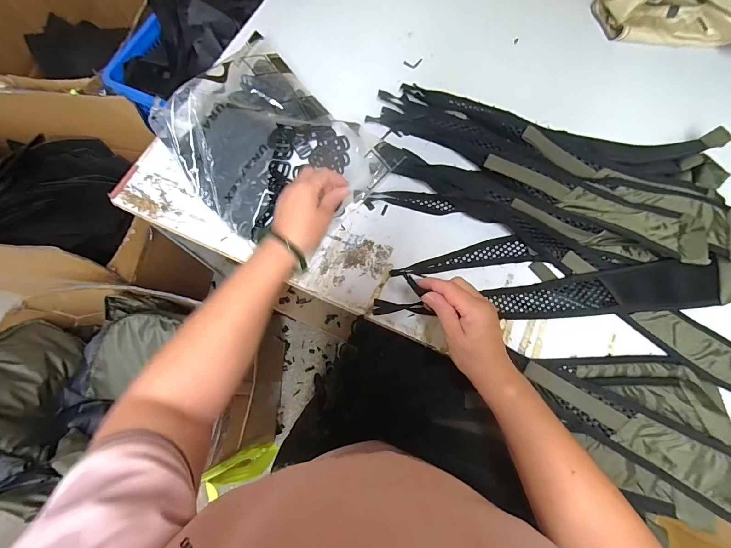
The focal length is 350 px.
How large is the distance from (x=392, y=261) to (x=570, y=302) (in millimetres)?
255

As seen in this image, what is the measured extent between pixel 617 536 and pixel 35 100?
130.0 centimetres

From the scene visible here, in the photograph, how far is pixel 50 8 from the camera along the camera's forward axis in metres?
1.085

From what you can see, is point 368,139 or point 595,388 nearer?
point 595,388

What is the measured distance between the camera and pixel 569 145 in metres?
0.566

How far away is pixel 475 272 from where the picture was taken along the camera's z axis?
50.6 centimetres

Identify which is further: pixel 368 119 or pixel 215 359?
pixel 368 119

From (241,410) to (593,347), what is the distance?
705 mm

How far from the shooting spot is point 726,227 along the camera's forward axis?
459 mm

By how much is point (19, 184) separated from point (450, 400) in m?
1.226

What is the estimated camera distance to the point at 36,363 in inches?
28.53

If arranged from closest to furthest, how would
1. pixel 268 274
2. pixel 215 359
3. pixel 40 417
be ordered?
pixel 215 359, pixel 268 274, pixel 40 417

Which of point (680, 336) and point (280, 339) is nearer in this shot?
point (680, 336)

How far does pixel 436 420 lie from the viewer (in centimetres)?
45.9

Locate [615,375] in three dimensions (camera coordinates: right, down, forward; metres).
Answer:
(0.321, 0.130, 0.445)

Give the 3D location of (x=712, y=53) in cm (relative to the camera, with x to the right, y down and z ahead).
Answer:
(63.3, -40.4, 63.1)

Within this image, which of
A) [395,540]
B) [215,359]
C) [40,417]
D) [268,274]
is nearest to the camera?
[395,540]

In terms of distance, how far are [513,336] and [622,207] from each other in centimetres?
23.6

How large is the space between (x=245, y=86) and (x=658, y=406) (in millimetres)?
748

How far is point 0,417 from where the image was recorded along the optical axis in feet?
2.117

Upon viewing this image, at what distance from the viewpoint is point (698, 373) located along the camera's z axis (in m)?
0.436

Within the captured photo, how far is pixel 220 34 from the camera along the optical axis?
0.894 m

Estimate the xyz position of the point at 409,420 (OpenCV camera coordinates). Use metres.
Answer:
(0.058, 0.194, 0.458)
